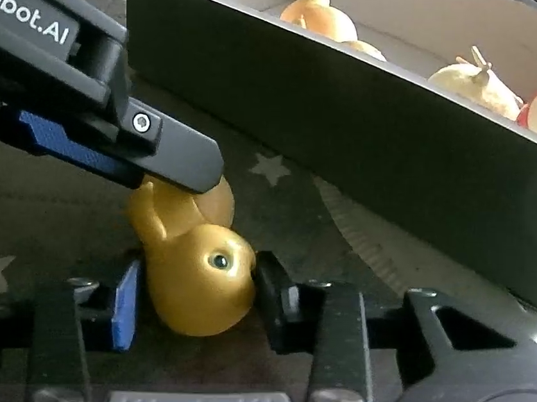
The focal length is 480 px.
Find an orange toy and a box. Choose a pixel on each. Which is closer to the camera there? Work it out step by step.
Orange toy: at (199, 264), depth ≈ 12.0 cm
Box: at (503, 201), depth ≈ 16.1 cm
Compare the depths: 12.0 < 16.1
Closer: orange toy
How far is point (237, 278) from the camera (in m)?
0.121
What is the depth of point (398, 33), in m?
0.353
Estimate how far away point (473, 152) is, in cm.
16.3
